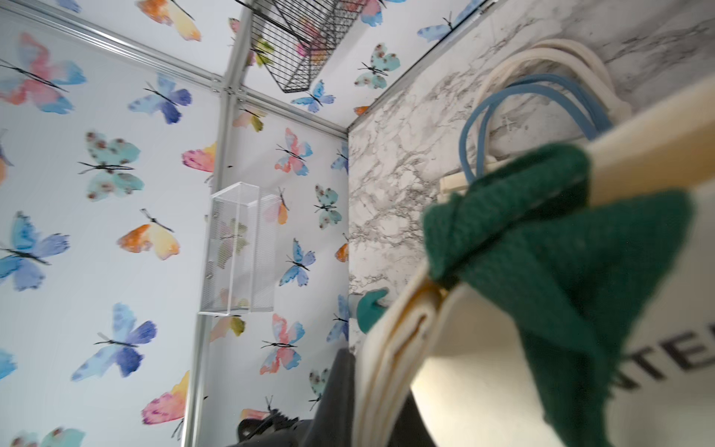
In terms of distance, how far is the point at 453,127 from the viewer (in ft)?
1.77

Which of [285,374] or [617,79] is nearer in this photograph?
[617,79]

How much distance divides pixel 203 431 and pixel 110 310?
0.33 metres

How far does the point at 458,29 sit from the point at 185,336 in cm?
91.4

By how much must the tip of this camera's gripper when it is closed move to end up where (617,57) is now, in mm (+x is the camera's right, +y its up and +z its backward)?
(351, 260, -244)

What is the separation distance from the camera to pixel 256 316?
690 millimetres

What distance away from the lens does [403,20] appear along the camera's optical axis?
1.859 ft

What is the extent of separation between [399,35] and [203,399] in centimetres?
91.5

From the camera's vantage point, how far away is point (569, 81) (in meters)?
0.35

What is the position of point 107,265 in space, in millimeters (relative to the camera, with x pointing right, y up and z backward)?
(-545, -87, -540)

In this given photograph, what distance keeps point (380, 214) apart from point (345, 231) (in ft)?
0.76

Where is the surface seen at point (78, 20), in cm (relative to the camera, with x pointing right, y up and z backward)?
(-60.8, 40.5, -53.9)

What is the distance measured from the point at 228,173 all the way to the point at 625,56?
82.0cm

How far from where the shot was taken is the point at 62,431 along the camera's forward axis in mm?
459

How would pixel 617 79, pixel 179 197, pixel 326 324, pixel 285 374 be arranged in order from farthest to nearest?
pixel 326 324
pixel 285 374
pixel 179 197
pixel 617 79

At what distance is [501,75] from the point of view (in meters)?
0.46

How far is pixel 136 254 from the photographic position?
570 mm

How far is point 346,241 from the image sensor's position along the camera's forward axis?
0.90 metres

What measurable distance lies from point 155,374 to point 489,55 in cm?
94.2

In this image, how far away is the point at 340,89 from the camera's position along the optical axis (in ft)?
2.48

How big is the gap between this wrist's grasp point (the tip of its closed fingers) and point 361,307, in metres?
0.63

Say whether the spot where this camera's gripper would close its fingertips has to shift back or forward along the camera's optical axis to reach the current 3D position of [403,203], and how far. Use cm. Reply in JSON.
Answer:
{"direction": "forward", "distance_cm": 54.0}

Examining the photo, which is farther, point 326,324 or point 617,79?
point 326,324

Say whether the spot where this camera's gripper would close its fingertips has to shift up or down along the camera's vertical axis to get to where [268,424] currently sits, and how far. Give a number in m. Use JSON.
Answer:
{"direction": "down", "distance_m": 0.160}

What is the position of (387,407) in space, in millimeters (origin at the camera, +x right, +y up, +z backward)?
(7, -45, -65)

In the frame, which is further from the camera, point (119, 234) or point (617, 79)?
point (119, 234)

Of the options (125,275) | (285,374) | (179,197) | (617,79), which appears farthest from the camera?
(285,374)
